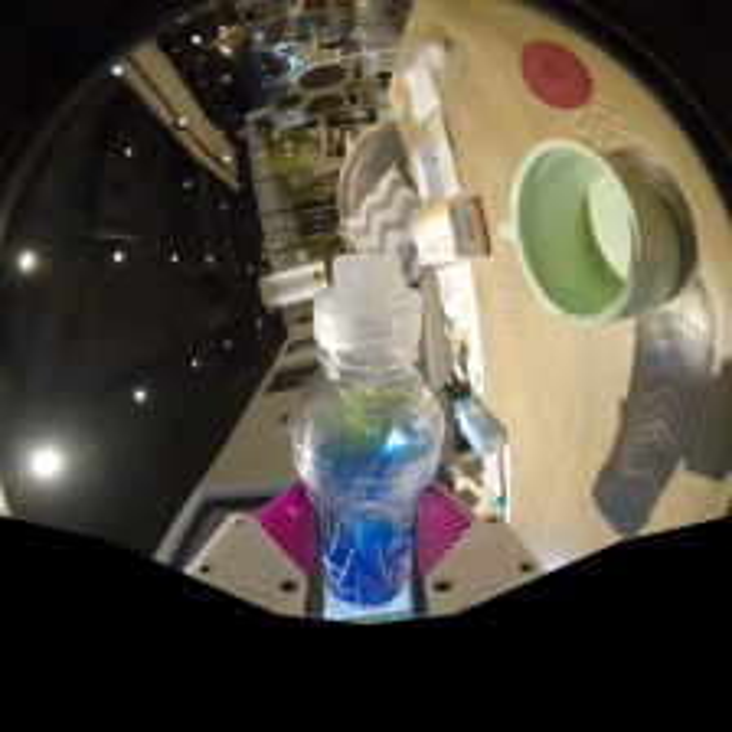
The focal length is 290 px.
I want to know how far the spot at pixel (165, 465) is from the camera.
200 centimeters
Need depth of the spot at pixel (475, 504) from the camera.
47 centimeters
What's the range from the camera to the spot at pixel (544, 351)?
26 centimeters
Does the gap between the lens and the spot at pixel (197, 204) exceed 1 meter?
Yes
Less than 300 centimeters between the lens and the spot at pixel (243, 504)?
Yes
